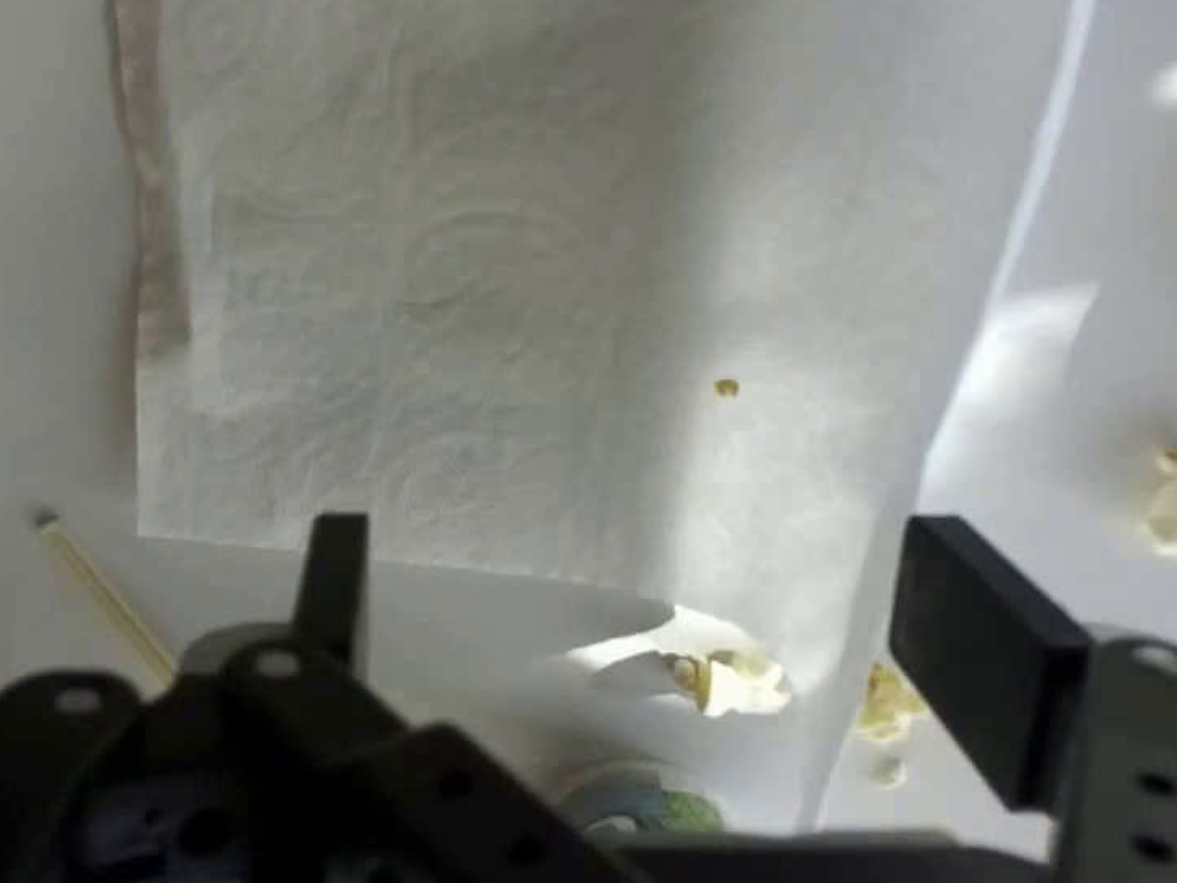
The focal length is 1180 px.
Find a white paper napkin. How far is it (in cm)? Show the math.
Location: (467, 236)
Edge pixels: (142, 261), (1000, 261)
Apparent span = 1000 − 142 = 858 px
True span ≈ 19.9 cm
Distance = focal length × true span ÷ apparent span = 1180 × 19.9 ÷ 858 = 27.4 cm
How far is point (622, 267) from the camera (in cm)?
27.3
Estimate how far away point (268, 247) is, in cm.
28.9
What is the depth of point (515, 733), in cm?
35.0
